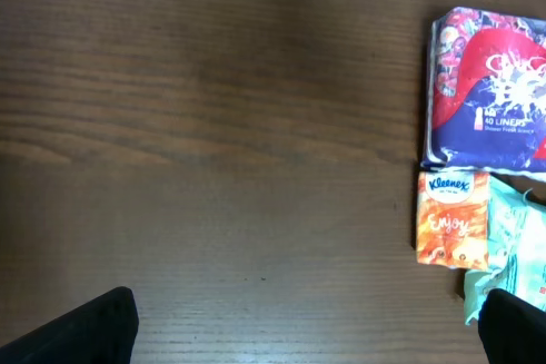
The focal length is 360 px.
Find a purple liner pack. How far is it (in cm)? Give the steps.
Pixel: (509, 92)
Endpoints: (508, 173), (518, 17)
Apparent size = sqrt((518 - 508)^2 + (173 - 17)^2) = 156 px
True size ≈ 12.1 cm
Distance from the camera = focal length * true size / apparent size = 360 * 12.1 / 156 = 27.9 cm
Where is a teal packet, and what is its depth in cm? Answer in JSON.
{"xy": [524, 223], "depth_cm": 28.5}
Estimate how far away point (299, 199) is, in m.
0.29
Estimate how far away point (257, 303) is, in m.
0.28
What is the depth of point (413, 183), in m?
0.31
